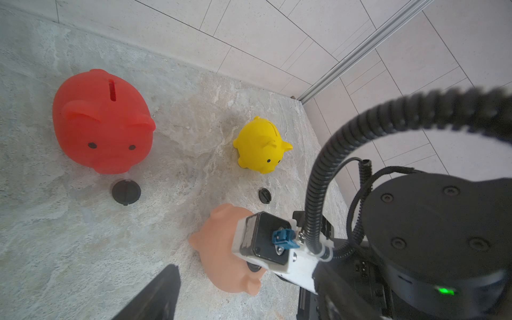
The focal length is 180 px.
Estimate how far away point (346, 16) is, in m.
0.512
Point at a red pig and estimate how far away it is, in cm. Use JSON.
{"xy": [104, 123], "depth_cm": 19.2}
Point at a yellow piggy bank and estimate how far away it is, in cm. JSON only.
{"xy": [260, 144], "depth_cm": 37.3}
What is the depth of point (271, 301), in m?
0.342
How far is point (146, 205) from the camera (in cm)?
27.2
